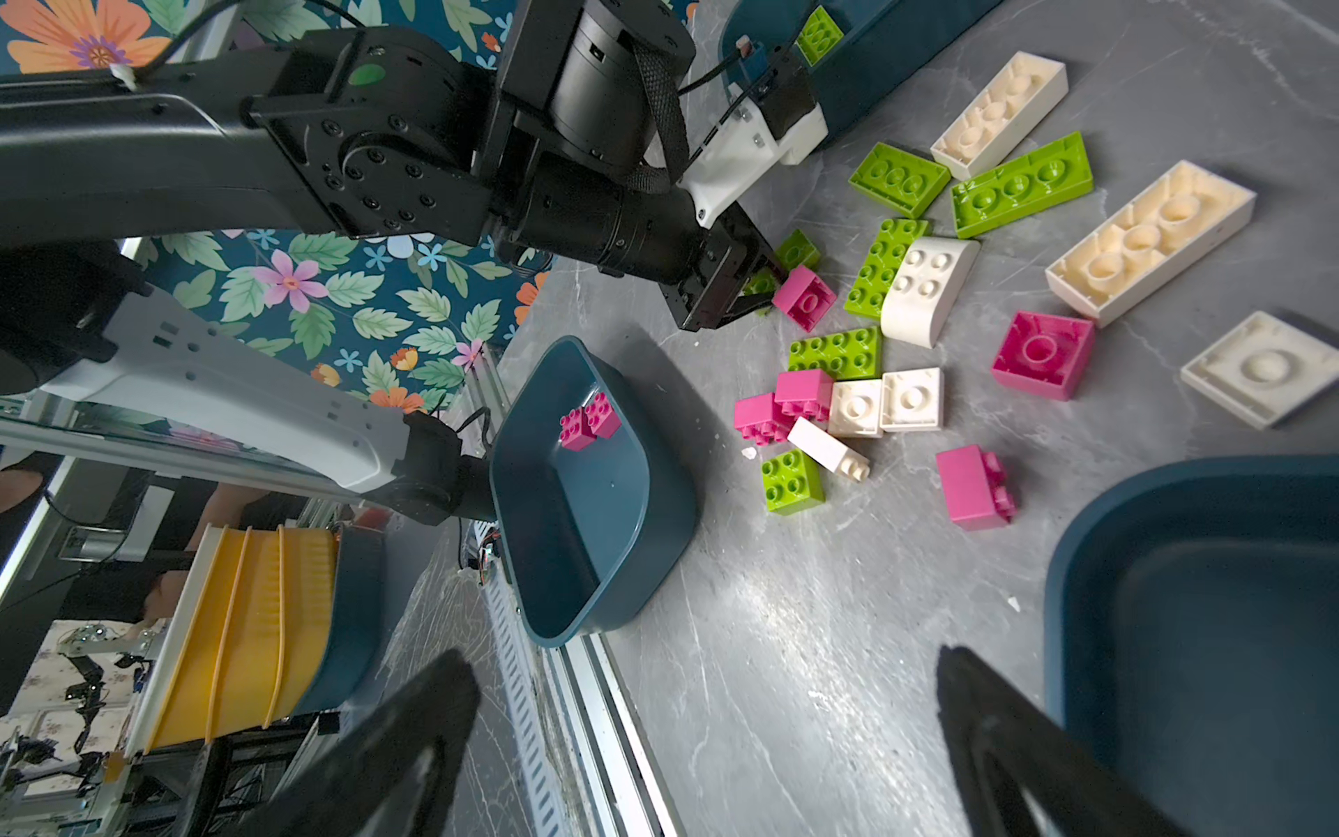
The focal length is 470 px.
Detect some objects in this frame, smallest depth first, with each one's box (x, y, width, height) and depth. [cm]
- white toy brick: [1046, 161, 210, 165], 20.3 cm
- pink toy brick: [937, 445, 79, 86], 21.3 cm
- pink toy brick: [992, 311, 104, 90], 23.0 cm
- green toy brick: [952, 132, 142, 107], 25.2 cm
- white toy brick: [788, 417, 82, 66], 26.8 cm
- white toy brick: [880, 368, 64, 64], 26.8 cm
- white toy brick: [931, 52, 137, 129], 26.9 cm
- white toy brick: [881, 237, 100, 111], 27.2 cm
- green toy brick: [761, 451, 65, 64], 29.1 cm
- green toy brick: [788, 326, 94, 55], 29.8 cm
- green toy brick: [844, 220, 87, 101], 30.8 cm
- pink toy brick: [734, 393, 62, 53], 30.9 cm
- green toy brick: [849, 143, 102, 77], 31.1 cm
- pink toy brick: [585, 393, 36, 46], 45.3 cm
- pink toy brick: [560, 408, 36, 43], 47.4 cm

